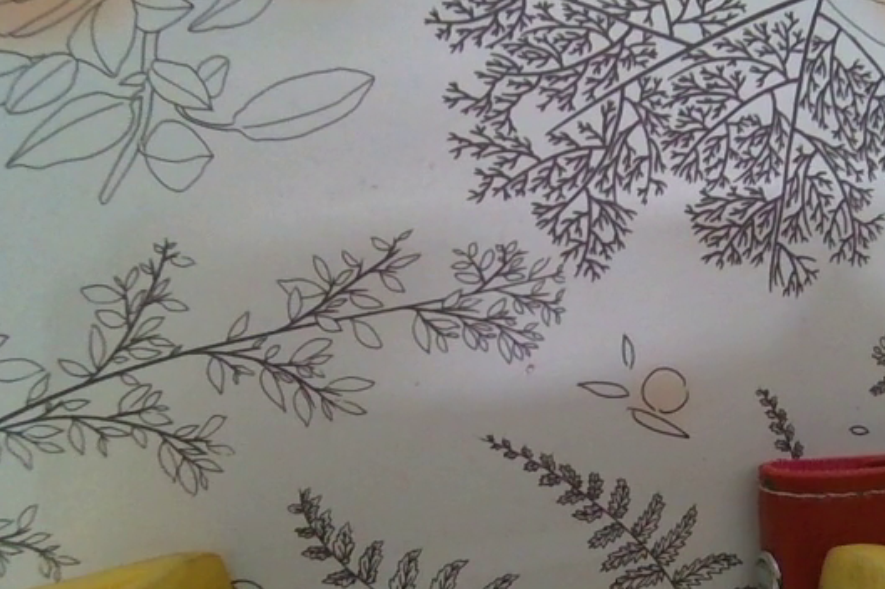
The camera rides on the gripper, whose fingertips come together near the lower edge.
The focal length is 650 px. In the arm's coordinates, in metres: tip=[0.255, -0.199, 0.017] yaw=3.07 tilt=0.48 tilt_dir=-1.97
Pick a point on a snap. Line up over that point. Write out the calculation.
Snap: at (767, 563)
Where the gripper would land: (540, 558)
Error right in the image ≈ 0.034 m
Error up in the image ≈ -0.002 m
Image right, in the arm's axes = (cos(yaw), sin(yaw)) = (cos(3.07), sin(3.07)) = (-0.997, 0.072)
Image up, in the arm's axes = (-sin(yaw), cos(yaw)) = (-0.072, -0.997)
Move = error right × image right + error up × image up = 0.034 × (-0.997, 0.072) + (-0.002) × (-0.072, -0.997) = (-0.034, 0.004) m
Target = tip + move = (0.255, -0.199) + (-0.034, 0.004) = (0.221, -0.195) m
Length of the move = √((-0.034)² + 0.004²) = 0.034 m
Lined up before moving (within 0.02 m)? 0.034 ≥ 0.02, so no
